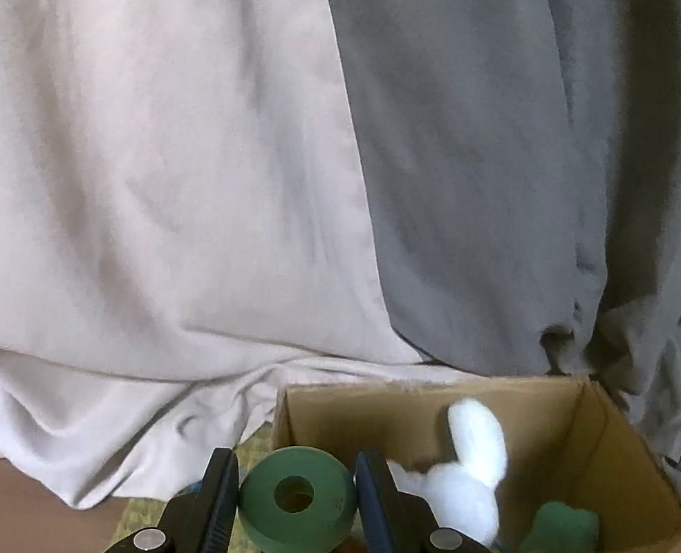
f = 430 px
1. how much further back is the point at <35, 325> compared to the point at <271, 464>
0.144 m
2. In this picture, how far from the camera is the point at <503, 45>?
0.264 m
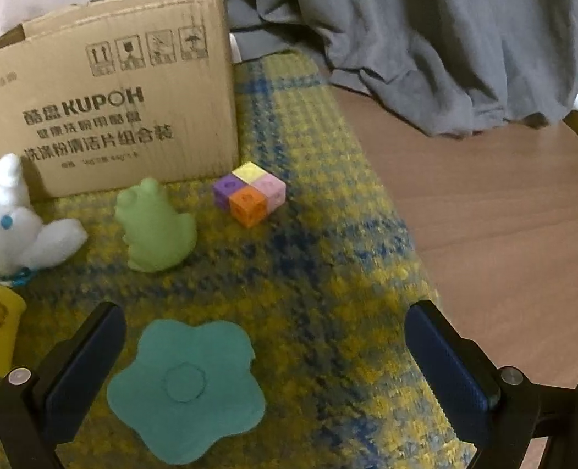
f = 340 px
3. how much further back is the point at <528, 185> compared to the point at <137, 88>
0.097 m
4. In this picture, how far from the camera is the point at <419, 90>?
0.349 m
